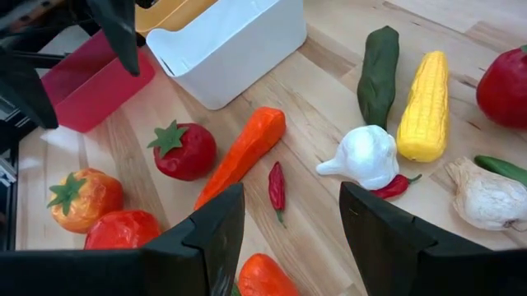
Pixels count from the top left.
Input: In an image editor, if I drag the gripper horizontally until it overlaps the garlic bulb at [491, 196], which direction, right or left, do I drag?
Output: right
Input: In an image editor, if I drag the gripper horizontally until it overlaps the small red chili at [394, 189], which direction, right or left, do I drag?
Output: right
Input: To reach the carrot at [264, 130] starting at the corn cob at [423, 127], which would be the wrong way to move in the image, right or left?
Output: right
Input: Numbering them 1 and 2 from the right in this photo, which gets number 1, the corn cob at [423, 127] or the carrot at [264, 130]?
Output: the corn cob
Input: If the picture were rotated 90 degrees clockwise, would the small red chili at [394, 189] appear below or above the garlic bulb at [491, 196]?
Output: above
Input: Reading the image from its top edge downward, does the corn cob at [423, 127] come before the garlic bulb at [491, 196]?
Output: yes
